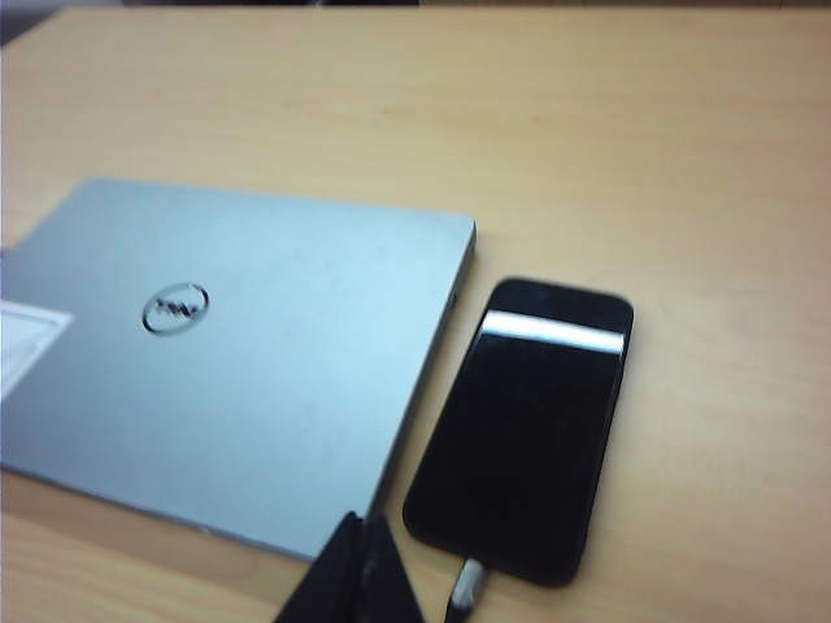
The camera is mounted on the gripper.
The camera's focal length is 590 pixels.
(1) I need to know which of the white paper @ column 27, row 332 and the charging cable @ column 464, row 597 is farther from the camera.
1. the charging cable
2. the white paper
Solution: 2
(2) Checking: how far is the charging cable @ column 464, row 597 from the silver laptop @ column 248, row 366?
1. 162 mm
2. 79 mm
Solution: 1
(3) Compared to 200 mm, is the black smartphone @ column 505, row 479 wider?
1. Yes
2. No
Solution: 2
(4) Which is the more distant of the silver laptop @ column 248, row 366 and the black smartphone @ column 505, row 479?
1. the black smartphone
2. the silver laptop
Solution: 2
